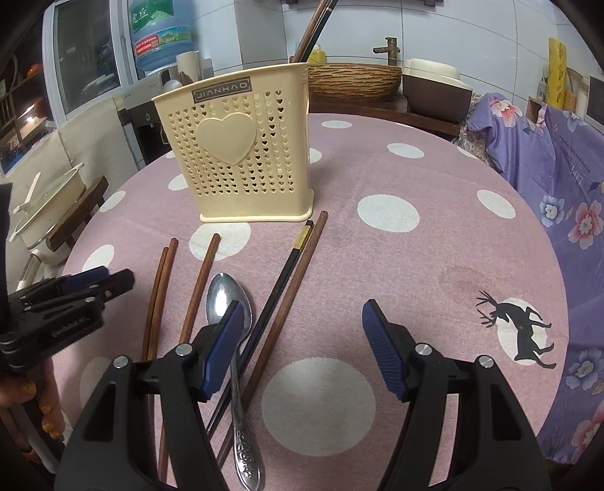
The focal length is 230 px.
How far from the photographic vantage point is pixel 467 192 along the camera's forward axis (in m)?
0.267

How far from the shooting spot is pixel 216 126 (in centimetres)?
17.0

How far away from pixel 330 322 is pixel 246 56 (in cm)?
100.1

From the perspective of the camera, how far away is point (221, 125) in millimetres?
169

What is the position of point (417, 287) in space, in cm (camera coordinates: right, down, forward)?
(9.5, 3.6, 17.3)

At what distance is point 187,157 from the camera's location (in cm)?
19.5

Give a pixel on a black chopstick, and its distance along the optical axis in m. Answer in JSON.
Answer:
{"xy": [281, 280], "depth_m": 0.186}

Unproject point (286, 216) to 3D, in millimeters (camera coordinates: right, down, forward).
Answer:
(-17, -29, 243)

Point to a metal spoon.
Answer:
[227,298]

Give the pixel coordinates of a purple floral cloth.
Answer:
[547,166]

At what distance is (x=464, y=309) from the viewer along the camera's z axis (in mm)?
151

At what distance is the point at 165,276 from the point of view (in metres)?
0.197

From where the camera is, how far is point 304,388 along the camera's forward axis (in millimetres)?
128

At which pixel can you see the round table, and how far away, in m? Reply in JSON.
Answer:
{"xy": [434, 264], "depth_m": 0.187}

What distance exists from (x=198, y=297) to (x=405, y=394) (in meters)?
0.172

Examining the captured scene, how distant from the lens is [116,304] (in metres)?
0.178

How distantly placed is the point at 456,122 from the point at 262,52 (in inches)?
33.18

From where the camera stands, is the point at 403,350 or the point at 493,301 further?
the point at 493,301

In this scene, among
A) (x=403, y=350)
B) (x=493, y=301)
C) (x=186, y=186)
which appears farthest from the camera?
(x=186, y=186)

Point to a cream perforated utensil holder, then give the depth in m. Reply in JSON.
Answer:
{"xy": [242, 159], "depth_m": 0.195}

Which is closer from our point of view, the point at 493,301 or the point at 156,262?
the point at 493,301

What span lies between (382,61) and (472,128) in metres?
0.612
